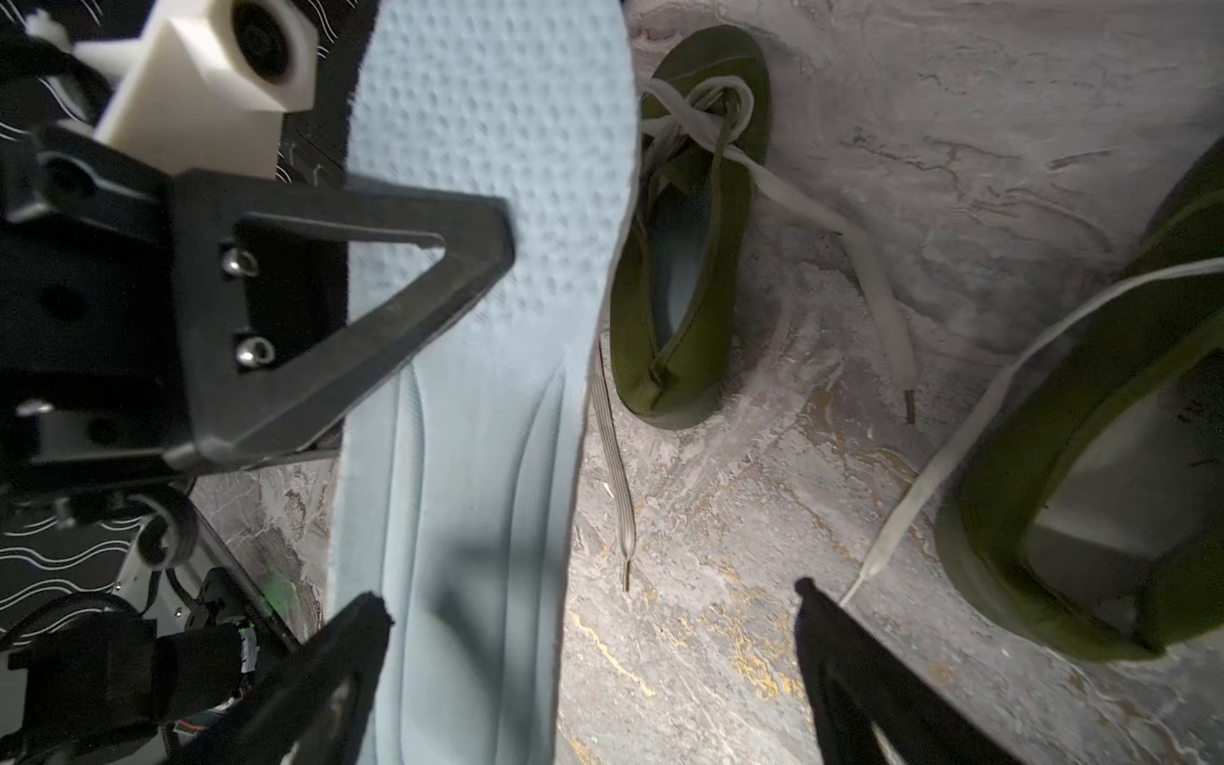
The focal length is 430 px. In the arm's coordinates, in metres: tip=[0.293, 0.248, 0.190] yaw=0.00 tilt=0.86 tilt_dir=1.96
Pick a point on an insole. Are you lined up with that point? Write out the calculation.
Insole: pixel (1103, 556)
Going straight down, the gripper lands at: (720, 559)
Gap right in the image ≈ 0.159 m
Gap up in the image ≈ 0.008 m
Image right, in the arm's axes = (cos(yaw), sin(yaw)) = (cos(0.00), sin(0.00)) = (1.000, 0.000)
Image up, in the arm's axes = (-sin(yaw), cos(yaw)) = (0.000, 1.000)
Move = gap right * image right + gap up * image up = 0.159 * (1.000, 0.000) + 0.008 * (0.000, 1.000) = (0.159, 0.008) m
New position = tip + move = (0.293, 0.248) + (0.159, 0.008) = (0.452, 0.256) m
Length of the move = sqrt(0.159^2 + 0.008^2) = 0.159 m
Lined up (within 0.02 m)? 0.159 >= 0.02, so no
